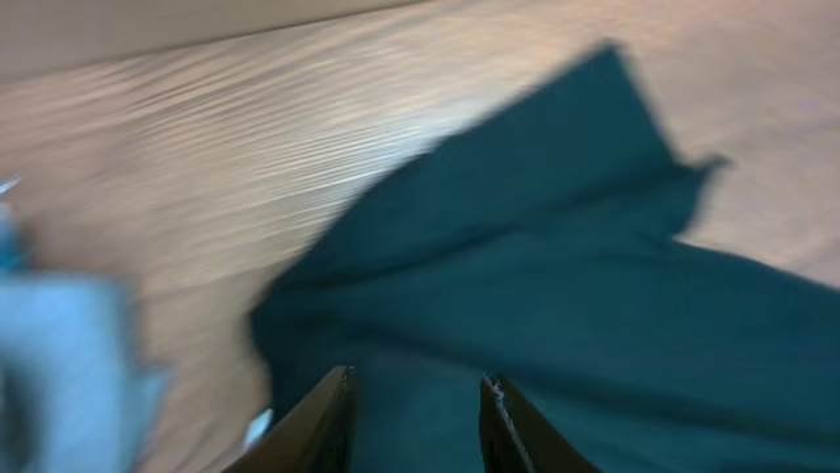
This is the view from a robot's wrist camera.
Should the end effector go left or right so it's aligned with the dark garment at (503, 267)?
right
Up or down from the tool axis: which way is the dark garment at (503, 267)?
down
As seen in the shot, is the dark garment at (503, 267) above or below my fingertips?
above
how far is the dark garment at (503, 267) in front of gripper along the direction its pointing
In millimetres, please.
192
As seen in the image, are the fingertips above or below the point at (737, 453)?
above
